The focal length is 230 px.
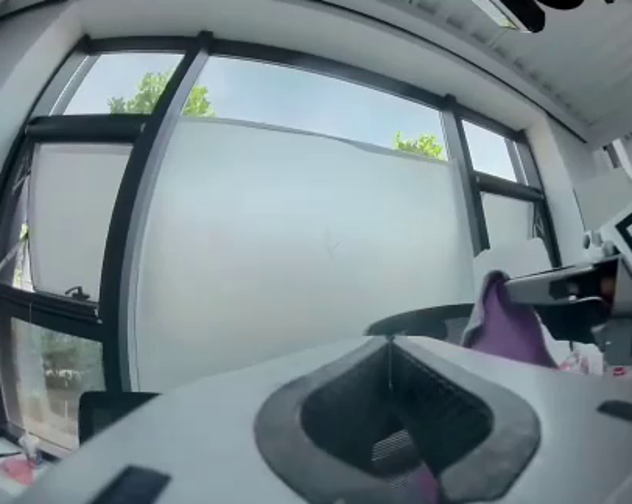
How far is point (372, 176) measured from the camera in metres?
1.168

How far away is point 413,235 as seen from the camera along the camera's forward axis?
1152 mm

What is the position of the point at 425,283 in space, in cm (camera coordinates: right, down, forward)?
(55.2, 17.8, 111.9)

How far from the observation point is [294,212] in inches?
42.48

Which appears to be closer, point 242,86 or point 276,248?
point 276,248

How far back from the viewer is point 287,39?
109.5 centimetres

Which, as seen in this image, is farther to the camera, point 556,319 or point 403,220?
point 403,220

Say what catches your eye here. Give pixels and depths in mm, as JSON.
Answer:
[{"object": "cloth", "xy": [508, 318], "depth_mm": 189}]

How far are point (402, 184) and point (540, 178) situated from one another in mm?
1407

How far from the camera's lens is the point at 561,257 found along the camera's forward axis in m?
1.183

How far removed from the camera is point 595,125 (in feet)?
3.991

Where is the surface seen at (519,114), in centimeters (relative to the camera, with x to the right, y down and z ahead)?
(164.7, -114.9, 125.8)

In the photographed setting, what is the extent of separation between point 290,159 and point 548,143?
6.753 ft

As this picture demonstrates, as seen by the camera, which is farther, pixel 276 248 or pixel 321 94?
pixel 321 94

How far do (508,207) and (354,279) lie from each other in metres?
1.318

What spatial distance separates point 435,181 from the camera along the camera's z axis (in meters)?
1.229

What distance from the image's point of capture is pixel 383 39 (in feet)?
3.257

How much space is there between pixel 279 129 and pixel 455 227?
1128 mm
